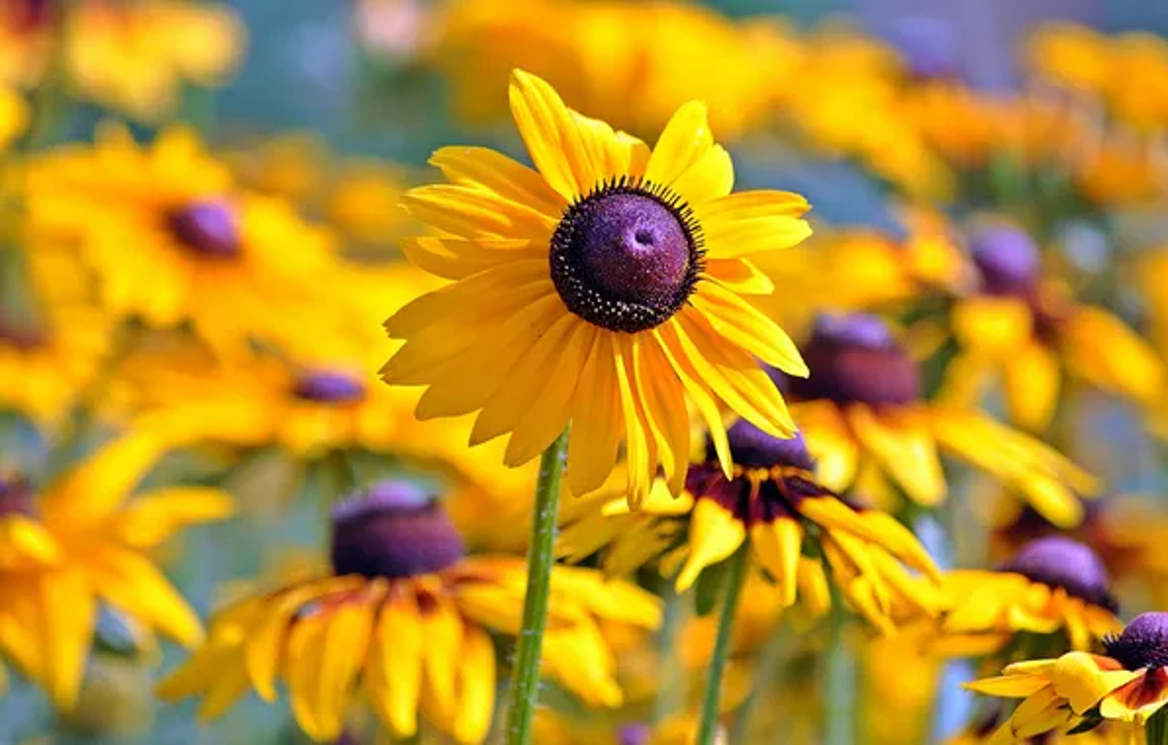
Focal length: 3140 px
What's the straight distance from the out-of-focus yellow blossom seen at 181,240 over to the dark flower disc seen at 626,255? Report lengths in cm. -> I'd say 23.1 centimetres.
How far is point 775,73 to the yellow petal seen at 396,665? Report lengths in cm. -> The distance is about 37.8 centimetres.
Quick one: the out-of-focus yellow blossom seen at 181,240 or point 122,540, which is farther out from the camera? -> The out-of-focus yellow blossom seen at 181,240 is deeper.
